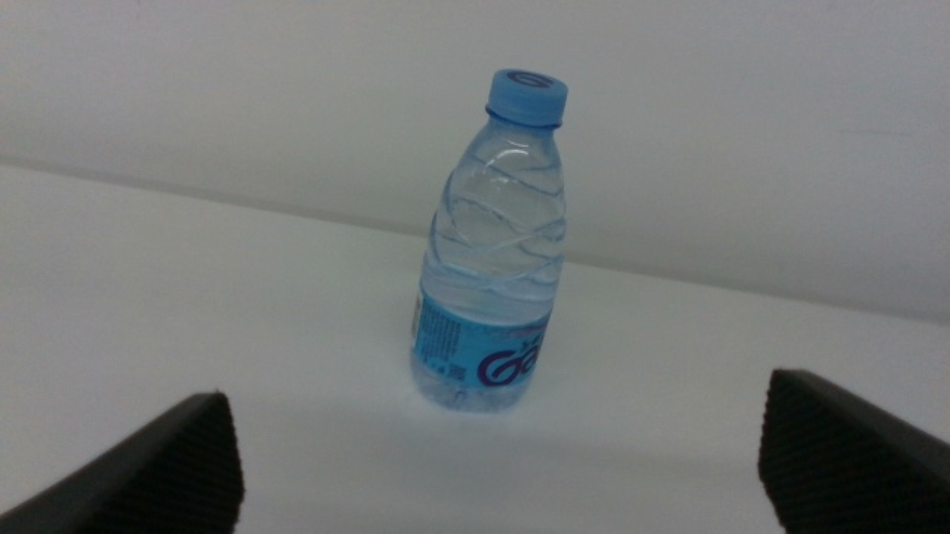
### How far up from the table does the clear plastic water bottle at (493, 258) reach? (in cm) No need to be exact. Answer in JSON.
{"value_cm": 17}

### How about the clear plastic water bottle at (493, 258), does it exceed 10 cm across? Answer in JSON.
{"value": false}

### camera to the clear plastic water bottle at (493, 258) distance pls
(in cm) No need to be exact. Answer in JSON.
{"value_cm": 29}

